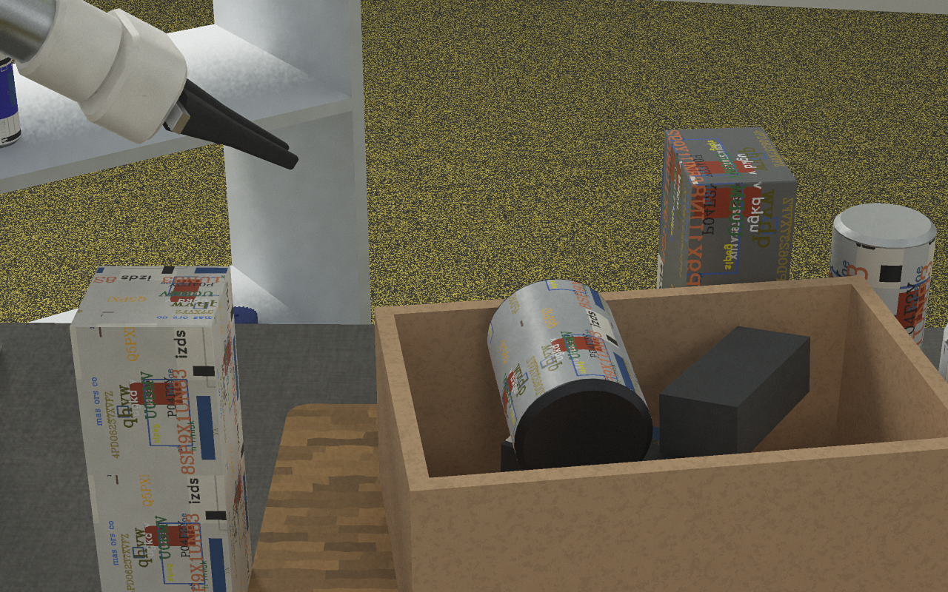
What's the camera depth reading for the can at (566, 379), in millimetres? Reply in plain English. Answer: The range from the camera to the can at (566, 379) is 881 millimetres.
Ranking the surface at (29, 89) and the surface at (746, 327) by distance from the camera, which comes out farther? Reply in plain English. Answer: As for the surface at (29, 89) and the surface at (746, 327), the farther away is the surface at (29, 89).
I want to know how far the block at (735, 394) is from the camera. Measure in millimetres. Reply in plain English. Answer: Looking through the camera, the block at (735, 394) is about 925 millimetres away.
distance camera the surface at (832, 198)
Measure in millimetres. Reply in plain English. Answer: In camera coordinates, the surface at (832, 198) has a depth of 3200 millimetres.
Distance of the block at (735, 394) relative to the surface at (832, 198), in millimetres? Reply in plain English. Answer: The actual distance between the surface at (832, 198) and the block at (735, 394) is close to 2348 millimetres.
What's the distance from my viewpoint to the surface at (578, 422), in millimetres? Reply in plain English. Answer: The distance from the camera to the surface at (578, 422) is 887 millimetres.
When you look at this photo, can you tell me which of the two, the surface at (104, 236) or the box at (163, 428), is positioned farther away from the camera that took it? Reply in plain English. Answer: For the surface at (104, 236) versus the box at (163, 428), the deeper object is the surface at (104, 236).
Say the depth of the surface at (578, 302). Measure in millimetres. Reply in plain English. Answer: The distance from the camera to the surface at (578, 302) is 946 millimetres.
